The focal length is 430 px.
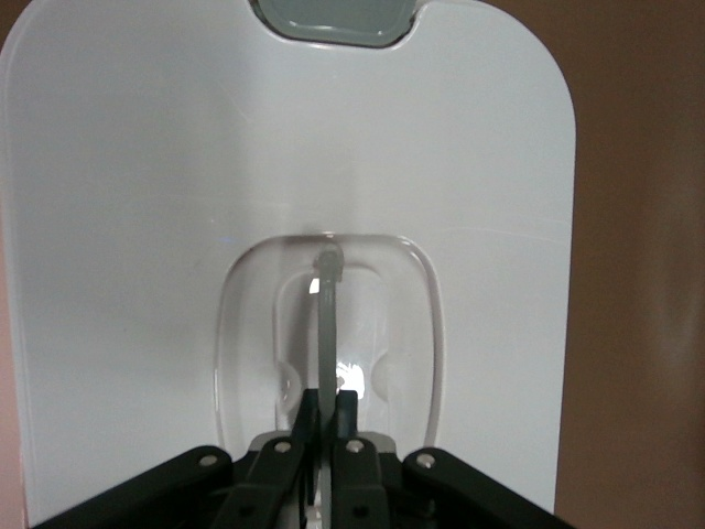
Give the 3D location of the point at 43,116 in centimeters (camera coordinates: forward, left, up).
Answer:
(17.2, 12.7, 6.2)

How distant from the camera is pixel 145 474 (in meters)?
0.106

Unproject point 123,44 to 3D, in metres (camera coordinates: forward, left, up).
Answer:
(0.178, 0.098, 0.095)

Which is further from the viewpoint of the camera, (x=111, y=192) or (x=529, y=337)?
(x=529, y=337)

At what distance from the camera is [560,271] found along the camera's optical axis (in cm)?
24.2

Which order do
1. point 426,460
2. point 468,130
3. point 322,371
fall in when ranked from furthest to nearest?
point 468,130 > point 322,371 > point 426,460

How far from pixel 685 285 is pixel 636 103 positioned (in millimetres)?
203

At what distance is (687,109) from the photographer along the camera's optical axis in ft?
1.505

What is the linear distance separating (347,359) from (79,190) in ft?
0.465

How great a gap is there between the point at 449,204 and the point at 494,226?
28mm

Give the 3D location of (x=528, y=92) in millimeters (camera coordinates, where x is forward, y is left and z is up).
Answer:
(225, -91, 94)

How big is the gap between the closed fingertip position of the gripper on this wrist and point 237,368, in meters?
0.063

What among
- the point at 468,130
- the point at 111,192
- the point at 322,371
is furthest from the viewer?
the point at 468,130

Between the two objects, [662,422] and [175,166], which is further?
[662,422]

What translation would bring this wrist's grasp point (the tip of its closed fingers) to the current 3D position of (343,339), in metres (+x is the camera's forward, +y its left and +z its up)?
(0.050, -0.004, 0.027)

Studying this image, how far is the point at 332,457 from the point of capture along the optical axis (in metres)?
0.119

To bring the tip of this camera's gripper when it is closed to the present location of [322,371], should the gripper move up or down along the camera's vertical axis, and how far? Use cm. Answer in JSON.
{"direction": "up", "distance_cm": 2.4}

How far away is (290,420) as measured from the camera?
207 millimetres

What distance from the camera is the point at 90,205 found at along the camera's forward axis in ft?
0.585

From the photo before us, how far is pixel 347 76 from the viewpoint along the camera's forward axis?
0.677 ft

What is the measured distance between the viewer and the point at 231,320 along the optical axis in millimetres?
203

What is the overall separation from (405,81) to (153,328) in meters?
0.168

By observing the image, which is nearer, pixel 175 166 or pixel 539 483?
pixel 175 166

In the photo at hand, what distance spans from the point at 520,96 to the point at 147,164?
0.188m

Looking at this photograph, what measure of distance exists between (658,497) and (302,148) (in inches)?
21.29

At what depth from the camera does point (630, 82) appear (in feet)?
1.438

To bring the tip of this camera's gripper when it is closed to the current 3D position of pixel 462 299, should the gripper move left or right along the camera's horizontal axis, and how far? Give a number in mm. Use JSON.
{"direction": "right", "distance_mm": 68}
